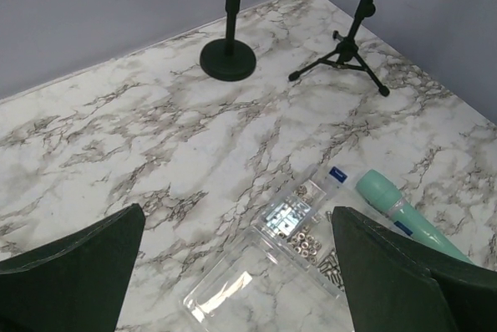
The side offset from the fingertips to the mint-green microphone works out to 0.19 m to the right.
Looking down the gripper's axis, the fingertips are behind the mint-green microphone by 0.21 m.
